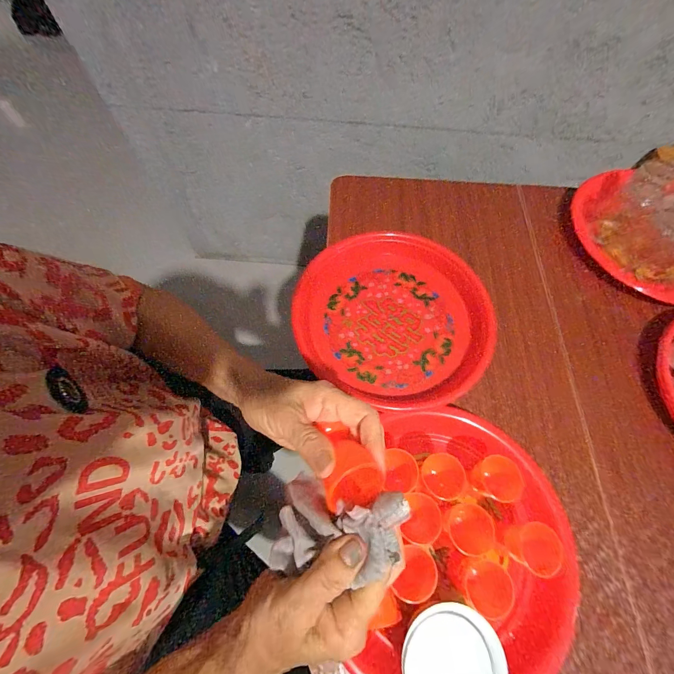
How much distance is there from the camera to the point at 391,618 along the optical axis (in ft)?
0.921

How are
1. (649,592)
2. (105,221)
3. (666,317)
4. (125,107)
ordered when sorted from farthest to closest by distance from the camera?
(105,221) > (125,107) > (666,317) > (649,592)

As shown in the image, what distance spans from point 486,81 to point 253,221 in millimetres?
650

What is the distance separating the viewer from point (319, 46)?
22.09 inches

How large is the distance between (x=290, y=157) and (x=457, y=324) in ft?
1.913

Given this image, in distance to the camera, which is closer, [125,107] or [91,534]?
[91,534]

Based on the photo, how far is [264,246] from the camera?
104.6 cm

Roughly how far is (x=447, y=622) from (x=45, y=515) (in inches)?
12.11

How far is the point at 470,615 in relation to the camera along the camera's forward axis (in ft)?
0.884

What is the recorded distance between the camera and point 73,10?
21.03 inches

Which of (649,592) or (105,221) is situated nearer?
(649,592)

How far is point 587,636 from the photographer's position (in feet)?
1.029

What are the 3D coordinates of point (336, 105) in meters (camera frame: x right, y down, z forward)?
(0.000, -0.463, 0.643)

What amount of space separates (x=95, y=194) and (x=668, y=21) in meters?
1.233

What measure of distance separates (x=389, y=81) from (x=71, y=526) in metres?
0.763

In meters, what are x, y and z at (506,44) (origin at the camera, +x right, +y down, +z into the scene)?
(0.287, -0.494, 0.545)

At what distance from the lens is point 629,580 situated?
33.2 centimetres

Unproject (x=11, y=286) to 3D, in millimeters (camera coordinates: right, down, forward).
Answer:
(-215, -33, 213)

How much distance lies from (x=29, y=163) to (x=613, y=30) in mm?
1228

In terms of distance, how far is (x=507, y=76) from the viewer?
58.4cm

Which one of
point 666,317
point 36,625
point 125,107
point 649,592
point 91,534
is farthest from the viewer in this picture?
point 125,107

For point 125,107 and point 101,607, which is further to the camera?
point 125,107

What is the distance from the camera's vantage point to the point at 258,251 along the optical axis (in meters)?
1.060
